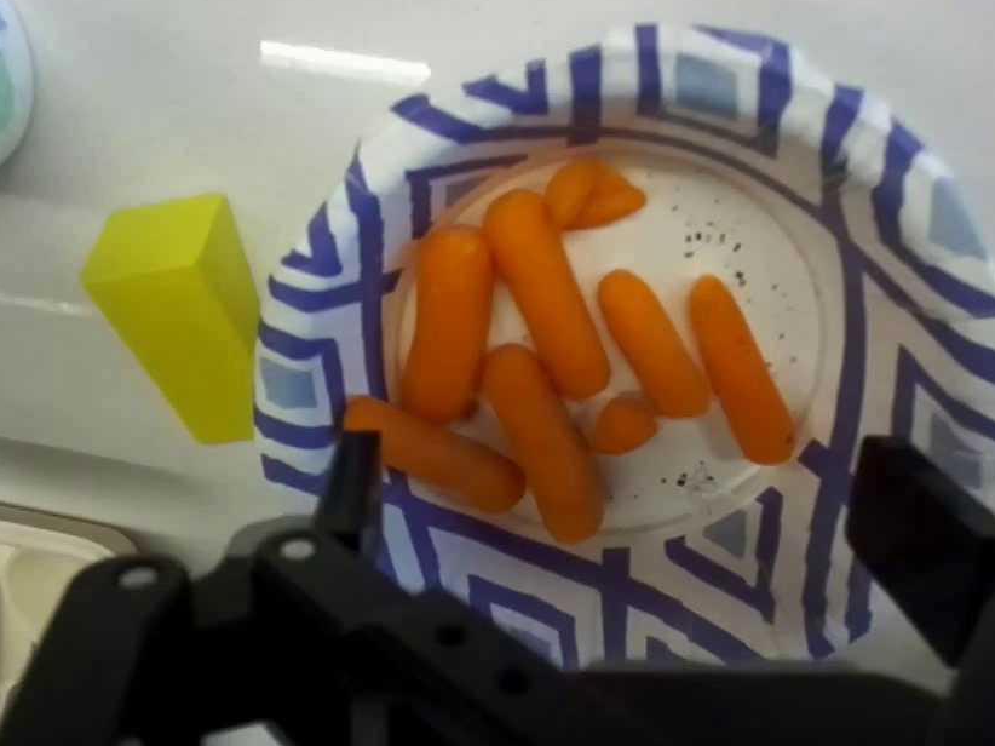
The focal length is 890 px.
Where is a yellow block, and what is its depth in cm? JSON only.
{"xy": [164, 276], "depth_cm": 19.1}
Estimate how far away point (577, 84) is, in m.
0.153
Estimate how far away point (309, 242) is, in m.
0.171
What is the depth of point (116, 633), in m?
0.097
